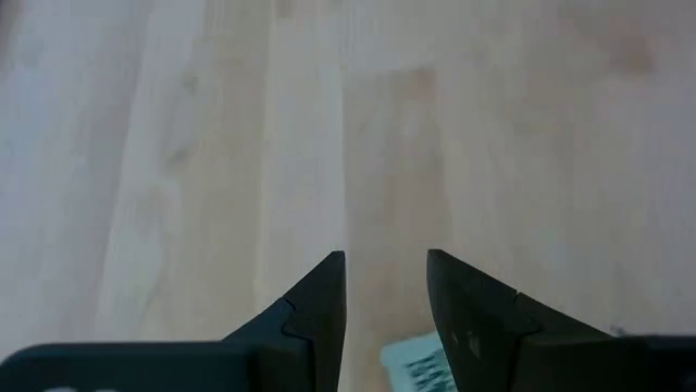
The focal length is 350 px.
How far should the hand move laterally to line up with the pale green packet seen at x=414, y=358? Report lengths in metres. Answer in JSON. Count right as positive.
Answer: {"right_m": 0.016}
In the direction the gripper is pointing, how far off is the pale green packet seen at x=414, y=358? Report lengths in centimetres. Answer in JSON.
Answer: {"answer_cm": 1.8}
